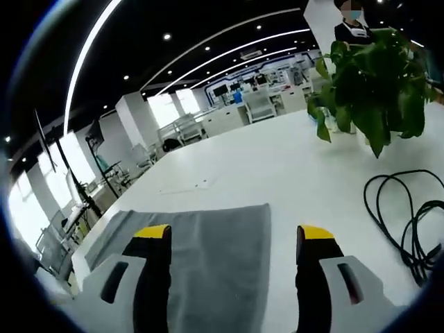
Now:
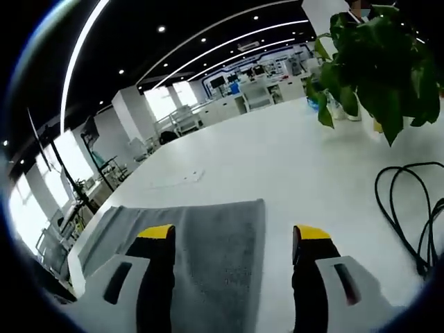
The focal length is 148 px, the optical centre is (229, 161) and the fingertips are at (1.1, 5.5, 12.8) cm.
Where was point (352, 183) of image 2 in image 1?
[346, 190]
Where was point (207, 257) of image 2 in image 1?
[219, 259]
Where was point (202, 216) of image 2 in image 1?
[214, 219]
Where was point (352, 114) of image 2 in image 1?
[345, 131]
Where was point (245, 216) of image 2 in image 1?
[252, 219]
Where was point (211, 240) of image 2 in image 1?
[222, 242]
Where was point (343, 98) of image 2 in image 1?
[338, 117]
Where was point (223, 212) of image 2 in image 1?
[233, 216]
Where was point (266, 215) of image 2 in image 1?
[271, 218]
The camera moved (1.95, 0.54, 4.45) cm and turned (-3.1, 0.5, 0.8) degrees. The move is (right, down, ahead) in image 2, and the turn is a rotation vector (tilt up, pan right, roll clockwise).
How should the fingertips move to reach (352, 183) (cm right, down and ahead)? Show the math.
In image 1: (346, 190)
Lens distortion: too large to triangulate
Depth ≈ 17.8 cm
Right of the camera ≈ 20.3 cm
Down from the camera ≈ 3.6 cm
From the fingertips = (right, down, depth) − fingertips = (20.3, 3.6, 17.8) − (1.1, 5.5, 12.8) = (19.2, -1.9, 5.0) cm
Between the fingers? no
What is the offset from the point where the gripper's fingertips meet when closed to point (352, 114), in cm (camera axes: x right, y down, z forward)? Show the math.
In image 1: (345, 131)
Lens distortion: too large to triangulate
Depth ≈ 18.4 cm
Right of the camera ≈ 21.8 cm
Down from the camera ≈ -8.4 cm
From the fingertips = (right, down, depth) − fingertips = (21.8, -8.4, 18.4) − (1.1, 5.5, 12.8) = (20.7, -13.9, 5.6) cm
Between the fingers? no
